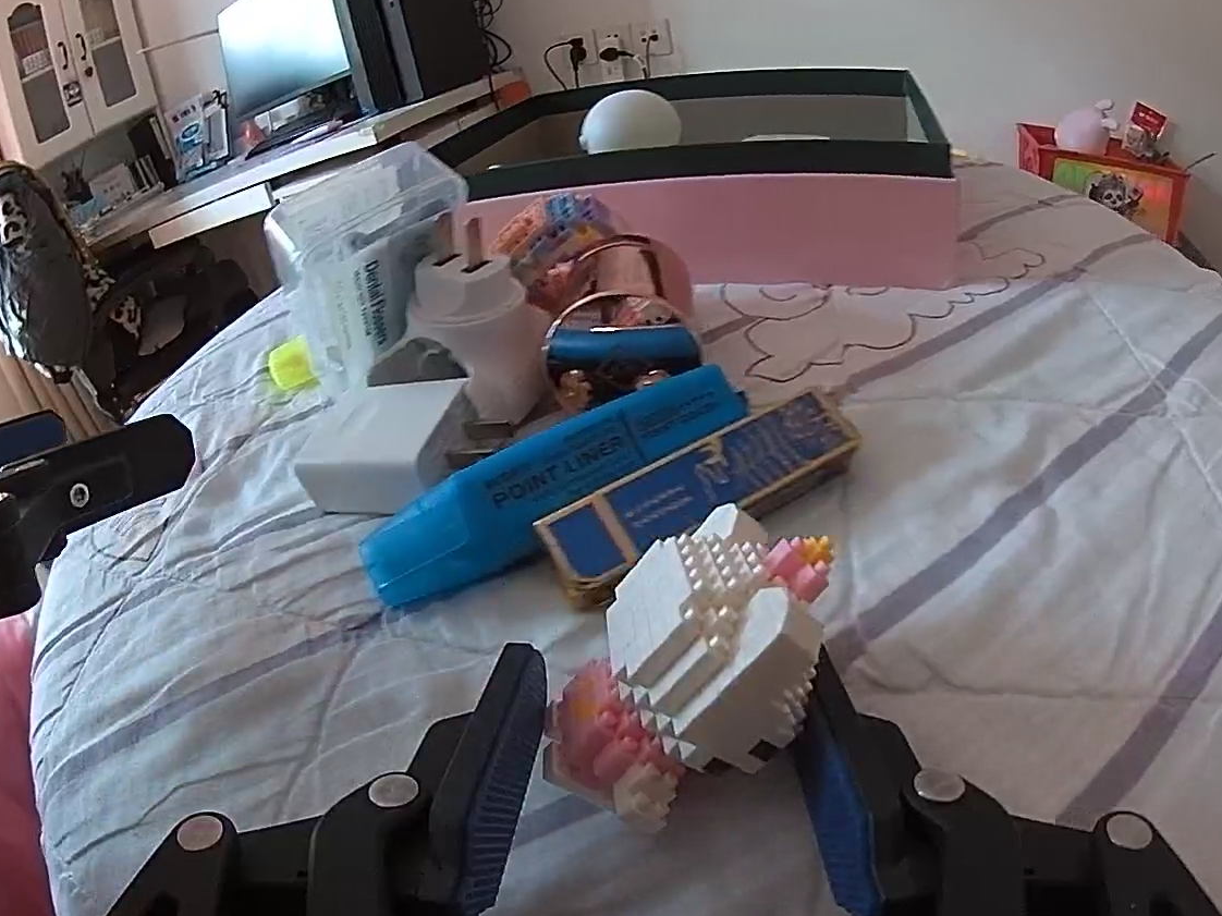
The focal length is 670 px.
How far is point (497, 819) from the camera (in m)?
0.080
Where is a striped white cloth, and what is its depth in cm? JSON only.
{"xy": [1104, 588], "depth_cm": 12.5}
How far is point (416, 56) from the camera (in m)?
1.050
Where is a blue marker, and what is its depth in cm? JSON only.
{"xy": [468, 529], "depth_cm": 15.2}
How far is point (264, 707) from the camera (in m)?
0.134
